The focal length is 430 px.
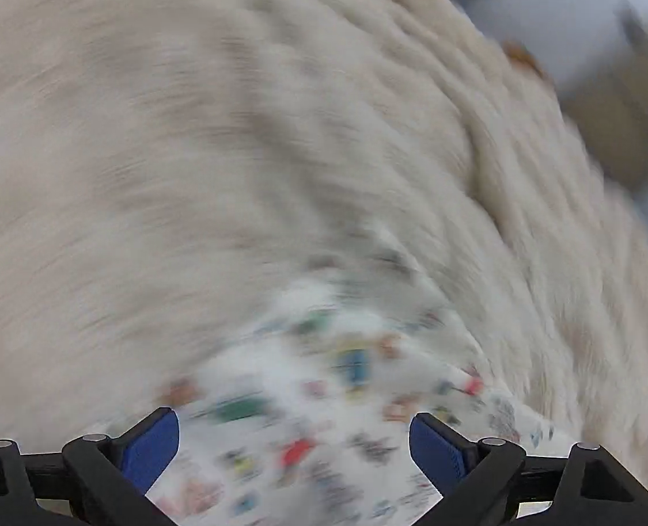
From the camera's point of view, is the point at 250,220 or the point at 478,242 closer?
the point at 250,220

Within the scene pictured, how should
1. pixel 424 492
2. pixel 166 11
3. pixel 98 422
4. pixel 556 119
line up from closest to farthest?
pixel 98 422 < pixel 424 492 < pixel 166 11 < pixel 556 119

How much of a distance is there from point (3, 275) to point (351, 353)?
0.143m

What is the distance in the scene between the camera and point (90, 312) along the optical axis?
5.42 inches

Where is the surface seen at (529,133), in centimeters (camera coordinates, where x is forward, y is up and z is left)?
(59.1, 20.5, -31.1)

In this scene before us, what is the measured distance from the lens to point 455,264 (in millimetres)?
251

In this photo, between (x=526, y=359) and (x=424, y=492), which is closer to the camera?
(x=424, y=492)

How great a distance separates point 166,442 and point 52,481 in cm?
4.1

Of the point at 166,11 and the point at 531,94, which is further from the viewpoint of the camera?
the point at 531,94

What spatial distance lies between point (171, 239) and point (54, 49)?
5.38 inches

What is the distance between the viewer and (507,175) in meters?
0.400

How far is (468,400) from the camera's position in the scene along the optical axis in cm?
19.5

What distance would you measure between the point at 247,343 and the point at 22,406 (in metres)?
0.087

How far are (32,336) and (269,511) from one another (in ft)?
0.340

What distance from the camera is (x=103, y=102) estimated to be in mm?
189

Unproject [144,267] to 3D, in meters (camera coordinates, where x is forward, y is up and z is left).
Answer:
(0.158, -0.001, 0.069)

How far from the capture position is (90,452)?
7.7 centimetres

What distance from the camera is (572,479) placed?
0.234 feet

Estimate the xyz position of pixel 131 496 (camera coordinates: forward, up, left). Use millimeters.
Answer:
(64, -41, 35)

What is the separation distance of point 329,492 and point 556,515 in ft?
0.341

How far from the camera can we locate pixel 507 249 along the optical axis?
32.8 cm

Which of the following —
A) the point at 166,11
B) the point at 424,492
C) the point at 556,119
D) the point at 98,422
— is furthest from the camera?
the point at 556,119

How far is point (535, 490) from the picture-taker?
78 millimetres
